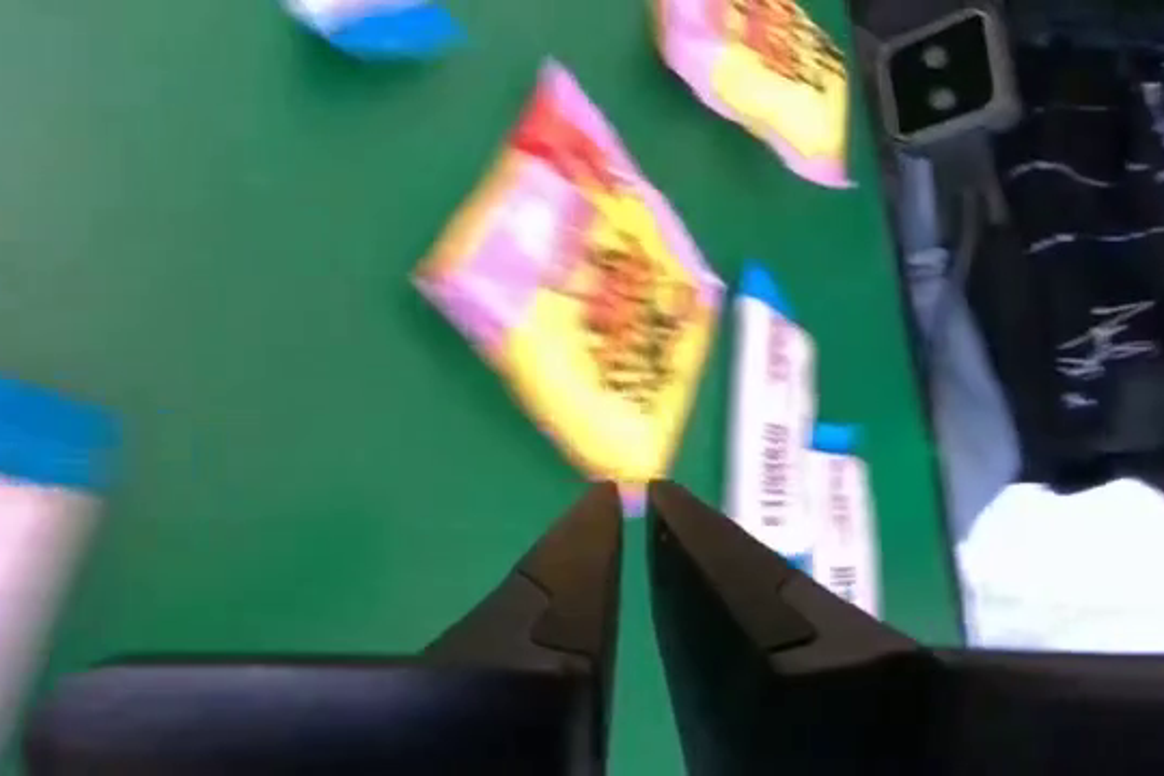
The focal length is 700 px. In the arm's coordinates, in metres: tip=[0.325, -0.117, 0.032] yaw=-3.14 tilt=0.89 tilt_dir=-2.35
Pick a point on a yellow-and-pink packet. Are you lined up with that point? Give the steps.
Yellow-and-pink packet: at (583, 305)
Where the gripper would land if it went straight down: (489, 525)
Gap right in the image ≈ 0.014 m
Gap up in the image ≈ 0.048 m
Image right, in the arm's axes = (cos(yaw), sin(yaw)) = (cos(-3.14), sin(-3.14)) = (-1.000, -0.002)
Image up, in the arm's axes = (-sin(yaw), cos(yaw)) = (0.002, -1.000)
Move = gap right · image right + gap up · image up = 0.014 · (-1.000, -0.002) + 0.048 · (0.002, -1.000) = (-0.014, -0.048) m
Goal = tip + move = (0.325, -0.117) + (-0.014, -0.048) = (0.311, -0.165) m
Length of the move = √((-0.014)² + (-0.048)²) = 0.050 m
Lined up (within 0.02 m)? 0.050 ≥ 0.02, so no
